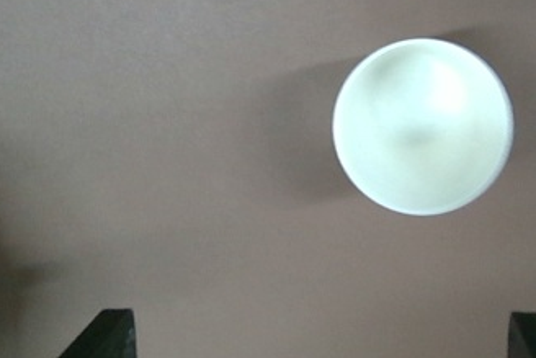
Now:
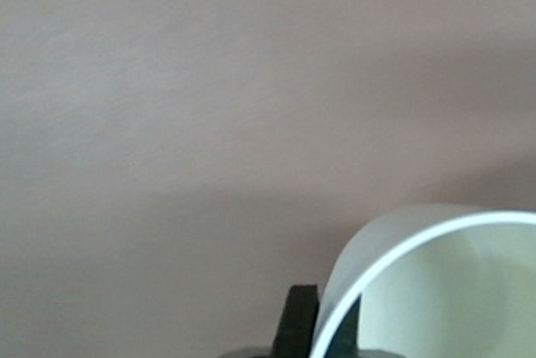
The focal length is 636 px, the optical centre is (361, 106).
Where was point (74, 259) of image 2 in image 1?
[258, 17]
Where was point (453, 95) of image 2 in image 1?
out of view
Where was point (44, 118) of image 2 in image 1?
out of view
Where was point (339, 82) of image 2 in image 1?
out of view
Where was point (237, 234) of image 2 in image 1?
out of view
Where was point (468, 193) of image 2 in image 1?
out of view
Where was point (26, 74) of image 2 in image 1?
out of view
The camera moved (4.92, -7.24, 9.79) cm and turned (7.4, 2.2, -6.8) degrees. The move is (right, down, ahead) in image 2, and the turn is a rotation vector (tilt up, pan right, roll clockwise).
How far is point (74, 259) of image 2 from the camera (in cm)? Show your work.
Match in image 1: (258, 17)
Lens distortion: small
With the camera's turn undone = (258, 17) rotated by (-7.4, -2.2, 6.8) degrees = (240, 86)
Parallax in y = 86 - 259 = -173 px
Pixels from centre = 86 - 106 = -20 px
Depth = (focal length * move down - pixels from centre * move ahead) / parallax = (636 * (-7.24) - (-20) * 9.79) / (-173) = (-4604.64 - (-195.8)) / (-173) = -4408.84 / (-173) = 25.5 cm
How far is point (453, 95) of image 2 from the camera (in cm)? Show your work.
Match in image 1: out of view, so can't triangulate
Depth by eye: about 25.3 cm
